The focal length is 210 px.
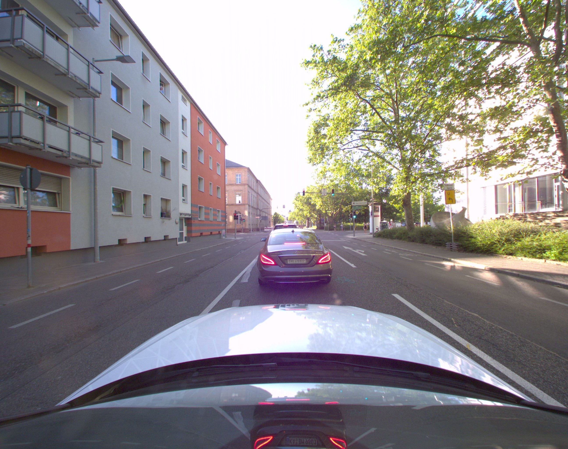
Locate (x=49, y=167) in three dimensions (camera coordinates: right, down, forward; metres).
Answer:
(-8.44, -1.96, 7.53)

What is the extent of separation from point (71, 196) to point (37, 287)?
415 centimetres

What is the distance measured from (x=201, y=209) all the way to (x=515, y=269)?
2136cm

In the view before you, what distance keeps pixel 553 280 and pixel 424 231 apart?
28.8 feet

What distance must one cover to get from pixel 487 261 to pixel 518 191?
20945 mm

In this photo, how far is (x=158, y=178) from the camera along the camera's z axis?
1377cm

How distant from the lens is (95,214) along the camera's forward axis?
9073 mm

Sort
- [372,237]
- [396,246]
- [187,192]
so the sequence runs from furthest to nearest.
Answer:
[372,237], [187,192], [396,246]

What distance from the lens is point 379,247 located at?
14.4 m

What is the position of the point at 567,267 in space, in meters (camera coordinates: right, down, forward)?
(8.51, 1.34, 6.48)

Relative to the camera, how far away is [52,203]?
26.8ft

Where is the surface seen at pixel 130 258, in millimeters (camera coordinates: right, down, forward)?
(-7572, 1681, 10232)

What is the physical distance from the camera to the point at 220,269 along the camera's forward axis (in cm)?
771

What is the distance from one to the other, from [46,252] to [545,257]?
1756 cm

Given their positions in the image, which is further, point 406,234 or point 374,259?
point 406,234

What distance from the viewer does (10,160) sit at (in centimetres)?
648

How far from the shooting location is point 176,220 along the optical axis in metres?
15.7

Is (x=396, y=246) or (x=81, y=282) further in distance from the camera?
(x=396, y=246)

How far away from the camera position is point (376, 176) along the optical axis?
21.6 m

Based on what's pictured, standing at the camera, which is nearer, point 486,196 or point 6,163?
point 6,163

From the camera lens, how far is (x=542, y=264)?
22.7 feet

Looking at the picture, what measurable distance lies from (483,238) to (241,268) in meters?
10.7

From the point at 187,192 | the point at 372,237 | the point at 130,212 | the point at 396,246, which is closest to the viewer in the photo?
the point at 130,212
